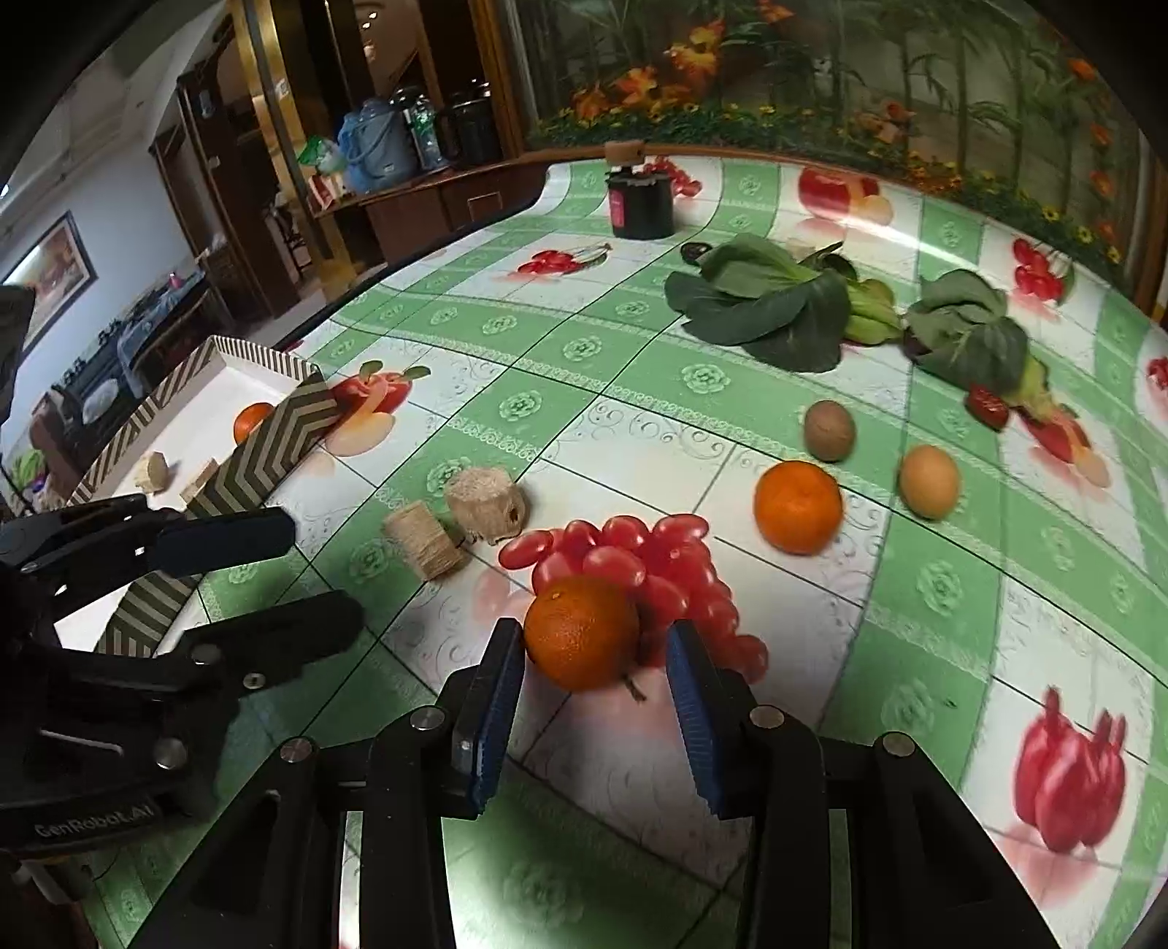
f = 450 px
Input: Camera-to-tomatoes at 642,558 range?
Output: 14.9 centimetres
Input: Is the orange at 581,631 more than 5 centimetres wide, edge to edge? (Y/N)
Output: N
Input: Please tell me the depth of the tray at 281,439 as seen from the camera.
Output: 19.6 centimetres
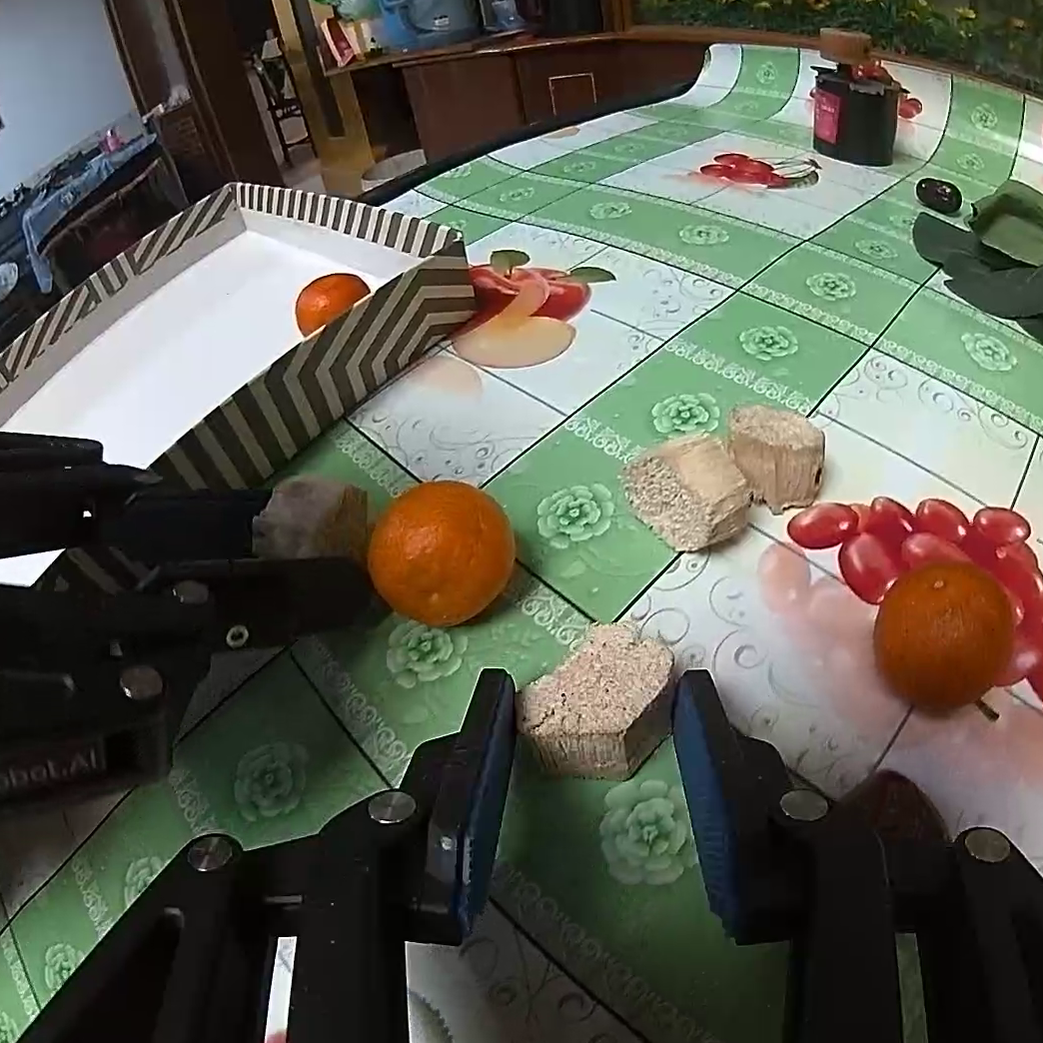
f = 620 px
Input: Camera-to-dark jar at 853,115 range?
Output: 29.3 centimetres
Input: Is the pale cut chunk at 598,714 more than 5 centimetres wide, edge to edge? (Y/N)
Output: N
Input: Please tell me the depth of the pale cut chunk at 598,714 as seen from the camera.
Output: 11.0 centimetres
